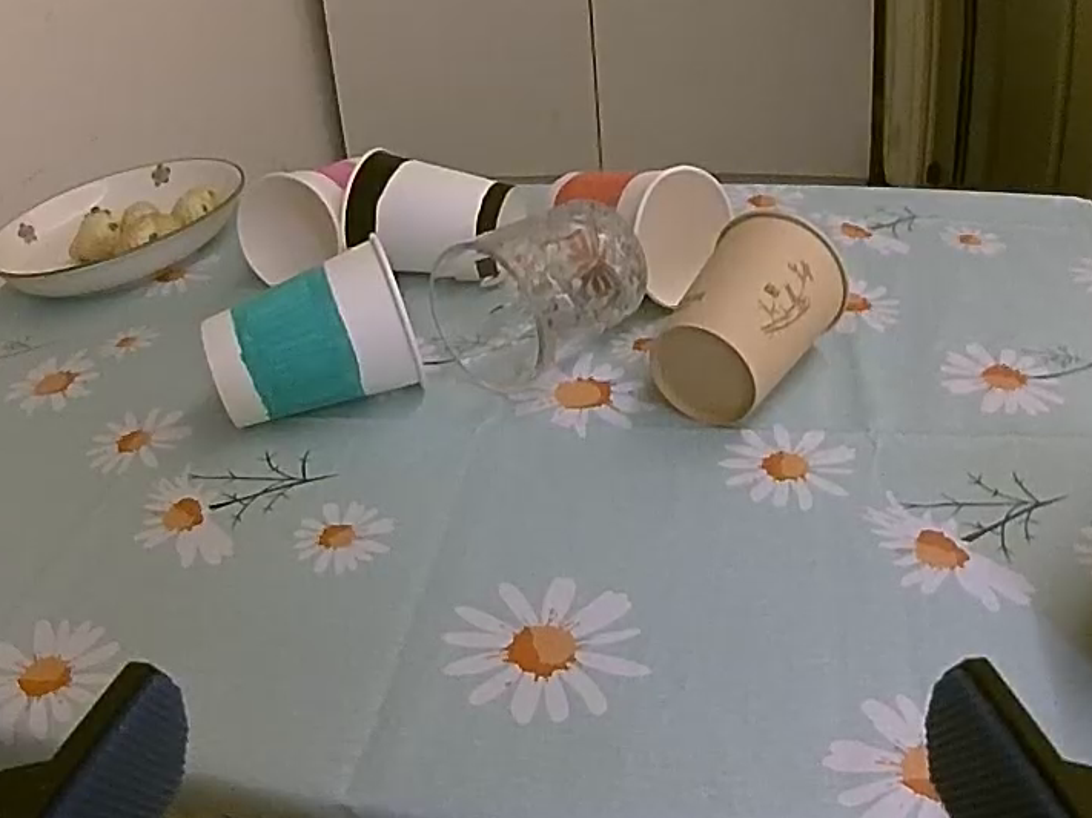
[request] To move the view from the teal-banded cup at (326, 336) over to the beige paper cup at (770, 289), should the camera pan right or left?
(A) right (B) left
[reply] (A)
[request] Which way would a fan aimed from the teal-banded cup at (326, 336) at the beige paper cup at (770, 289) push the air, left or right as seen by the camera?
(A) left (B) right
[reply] (B)
